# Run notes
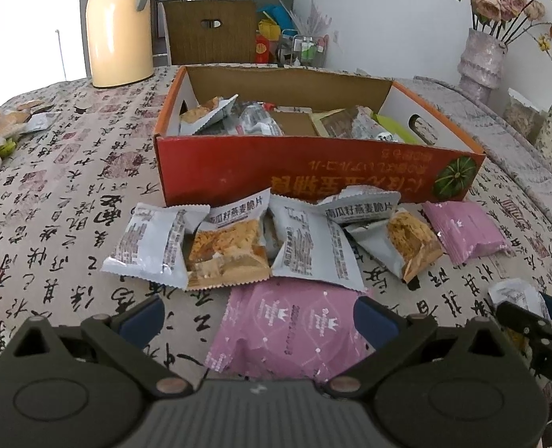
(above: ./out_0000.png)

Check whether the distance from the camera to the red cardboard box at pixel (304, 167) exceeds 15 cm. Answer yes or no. yes
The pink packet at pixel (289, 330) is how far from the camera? Roughly 15.6 cm from the viewpoint.
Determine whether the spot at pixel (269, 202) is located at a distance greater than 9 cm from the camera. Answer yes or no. yes
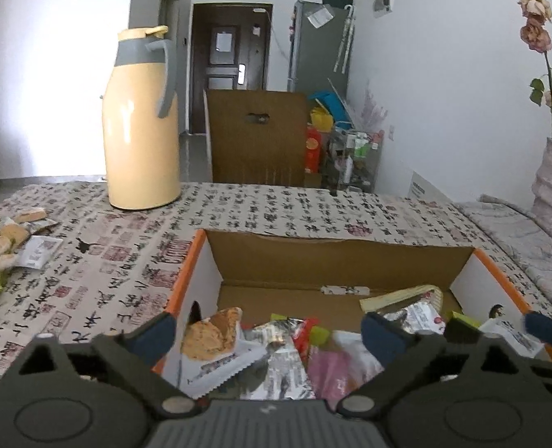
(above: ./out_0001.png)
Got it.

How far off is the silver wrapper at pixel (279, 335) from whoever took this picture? Somewhere near 20.9 cm.
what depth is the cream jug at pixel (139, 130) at I'd say 44.0 cm.
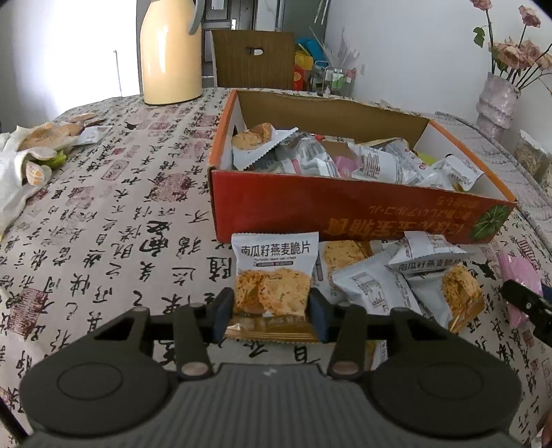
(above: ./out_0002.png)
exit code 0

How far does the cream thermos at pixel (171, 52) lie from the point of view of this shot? It's roughly 40.7 cm from the lens.
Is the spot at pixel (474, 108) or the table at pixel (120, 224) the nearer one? The table at pixel (120, 224) is in front.
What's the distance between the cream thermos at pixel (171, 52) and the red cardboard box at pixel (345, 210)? About 48.9 cm apart.
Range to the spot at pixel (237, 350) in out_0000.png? Roughly 14.5 cm from the viewpoint.
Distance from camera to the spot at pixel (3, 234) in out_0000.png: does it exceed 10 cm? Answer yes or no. yes
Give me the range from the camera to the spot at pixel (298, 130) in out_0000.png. It's 38.4 cm away.
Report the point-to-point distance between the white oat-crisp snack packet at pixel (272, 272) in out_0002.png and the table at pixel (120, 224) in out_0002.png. My estimate is 16.9 cm.
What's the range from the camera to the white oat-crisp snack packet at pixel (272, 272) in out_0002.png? Roughly 13.5 cm.
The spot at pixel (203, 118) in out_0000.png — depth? It's about 25.3 cm away.
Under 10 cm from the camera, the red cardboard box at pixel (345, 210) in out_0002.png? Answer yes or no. no
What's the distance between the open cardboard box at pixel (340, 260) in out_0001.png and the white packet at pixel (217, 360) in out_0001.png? Best guess: 18.5 cm.
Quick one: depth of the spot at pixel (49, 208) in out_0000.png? The spot at pixel (49, 208) in out_0000.png sits about 22.8 cm away.
